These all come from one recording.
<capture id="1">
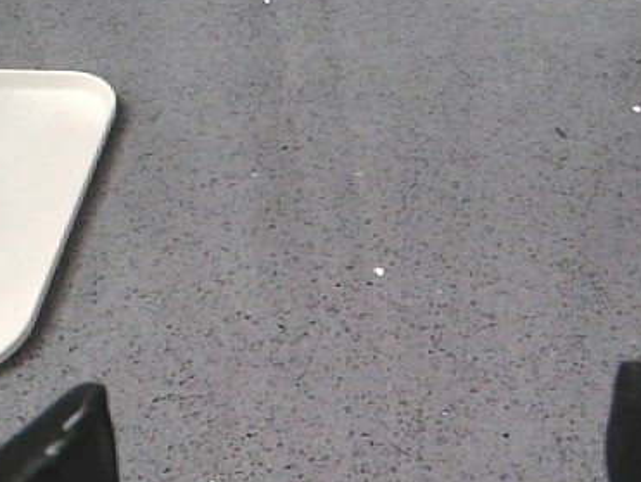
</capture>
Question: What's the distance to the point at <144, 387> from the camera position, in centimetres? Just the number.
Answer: 38.0

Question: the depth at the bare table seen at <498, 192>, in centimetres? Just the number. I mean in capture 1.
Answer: 46.0

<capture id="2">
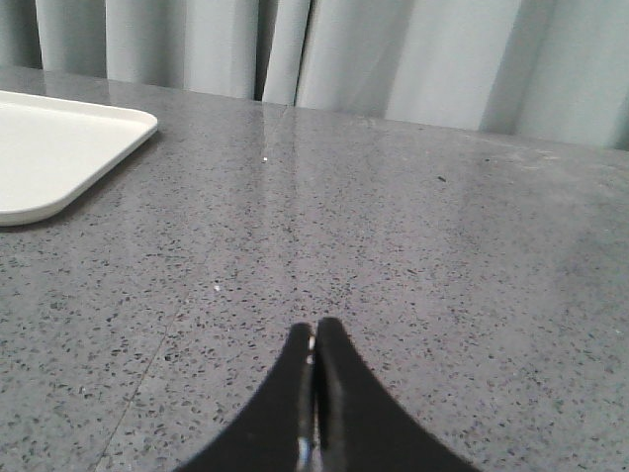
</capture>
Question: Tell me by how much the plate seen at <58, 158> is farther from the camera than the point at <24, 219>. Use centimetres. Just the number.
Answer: 9.4

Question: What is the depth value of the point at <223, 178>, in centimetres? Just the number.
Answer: 38.5

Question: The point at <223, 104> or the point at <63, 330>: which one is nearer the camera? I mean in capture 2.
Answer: point at <63, 330>

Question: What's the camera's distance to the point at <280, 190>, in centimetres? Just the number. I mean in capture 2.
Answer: 37.8

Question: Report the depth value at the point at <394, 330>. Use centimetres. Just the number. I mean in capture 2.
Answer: 24.6

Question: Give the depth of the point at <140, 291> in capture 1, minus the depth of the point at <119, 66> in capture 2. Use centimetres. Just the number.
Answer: -19.6

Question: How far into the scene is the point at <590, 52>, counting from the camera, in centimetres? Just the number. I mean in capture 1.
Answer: 54.8

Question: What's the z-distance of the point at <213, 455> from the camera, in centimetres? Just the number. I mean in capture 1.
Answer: 35.7

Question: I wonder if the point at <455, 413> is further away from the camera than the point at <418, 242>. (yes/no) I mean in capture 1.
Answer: No.

